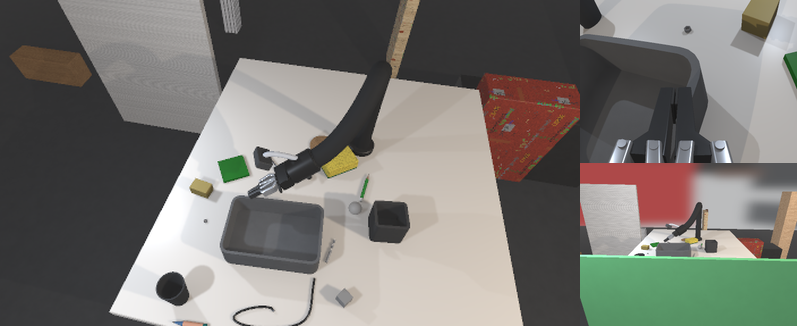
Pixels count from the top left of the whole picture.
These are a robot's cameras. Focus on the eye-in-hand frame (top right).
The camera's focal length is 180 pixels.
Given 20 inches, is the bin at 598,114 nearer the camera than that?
Yep
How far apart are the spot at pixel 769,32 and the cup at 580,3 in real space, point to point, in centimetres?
32.0 centimetres
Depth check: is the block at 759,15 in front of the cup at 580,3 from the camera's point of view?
Yep
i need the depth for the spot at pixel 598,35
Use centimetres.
18.7 centimetres
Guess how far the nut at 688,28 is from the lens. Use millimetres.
261 millimetres
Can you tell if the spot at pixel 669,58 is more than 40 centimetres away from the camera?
Nope
